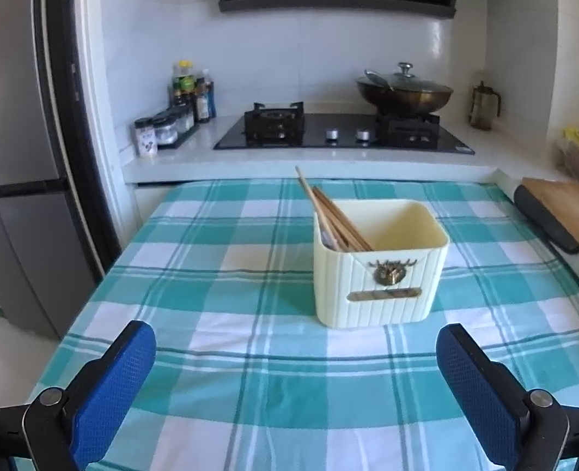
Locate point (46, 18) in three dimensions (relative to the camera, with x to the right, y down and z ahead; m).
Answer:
(-0.609, -0.535, 0.539)

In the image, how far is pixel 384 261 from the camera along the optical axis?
0.37 metres

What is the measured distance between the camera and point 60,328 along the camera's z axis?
117.2cm

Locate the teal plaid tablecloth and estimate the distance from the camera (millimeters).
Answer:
(243,387), 355 millimeters

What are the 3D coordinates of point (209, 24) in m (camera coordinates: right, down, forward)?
(-0.316, -0.825, 1.111)

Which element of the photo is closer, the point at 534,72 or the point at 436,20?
the point at 534,72

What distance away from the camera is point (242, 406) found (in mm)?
334

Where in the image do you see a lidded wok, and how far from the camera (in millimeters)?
(403, 92), 846 millimeters

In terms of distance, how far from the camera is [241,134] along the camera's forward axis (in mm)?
1005

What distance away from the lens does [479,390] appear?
7.5cm

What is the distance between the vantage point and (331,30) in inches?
43.57

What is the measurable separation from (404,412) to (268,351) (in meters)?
0.18

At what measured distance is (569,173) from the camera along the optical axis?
71.4 cm

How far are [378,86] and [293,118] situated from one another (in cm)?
28.5

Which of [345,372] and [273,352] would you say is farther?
[273,352]

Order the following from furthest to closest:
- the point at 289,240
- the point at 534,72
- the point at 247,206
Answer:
the point at 534,72
the point at 247,206
the point at 289,240

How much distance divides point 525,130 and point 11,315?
2.33 m

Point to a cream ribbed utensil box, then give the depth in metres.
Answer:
(379,272), 0.374 metres

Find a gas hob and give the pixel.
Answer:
[341,131]

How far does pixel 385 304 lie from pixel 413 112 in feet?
2.35

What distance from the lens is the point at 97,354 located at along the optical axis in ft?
1.26
